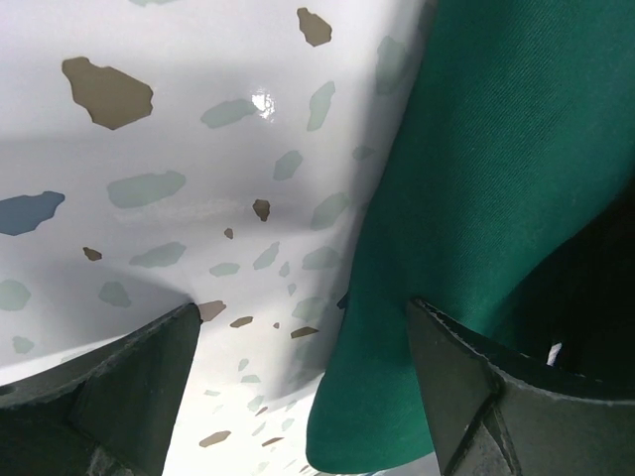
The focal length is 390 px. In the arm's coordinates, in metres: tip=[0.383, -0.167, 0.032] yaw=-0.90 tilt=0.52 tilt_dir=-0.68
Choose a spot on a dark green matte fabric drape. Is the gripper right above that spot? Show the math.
Dark green matte fabric drape: pixel (512, 153)
Going straight down, the gripper lands at: (279, 270)
Offset right in the picture ≈ 0.060 m
Offset up in the picture ≈ 0.061 m
Picture right, in the arm's axes = (cos(yaw), sin(yaw)) = (cos(-0.90), sin(-0.90)) = (0.622, -0.783)
Picture up, in the arm's axes = (-sin(yaw), cos(yaw)) = (0.783, 0.622)
Move = offset right × picture right + offset up × picture up = 0.060 × (0.622, -0.783) + 0.061 × (0.783, 0.622) = (0.085, -0.009) m
New position = tip + move = (0.383, -0.167) + (0.085, -0.009) = (0.468, -0.176) m
Distance to move = √(0.085² + (-0.009)²) = 0.085 m
Lined up (within 0.02 m)? 0.085 ≥ 0.02, so no
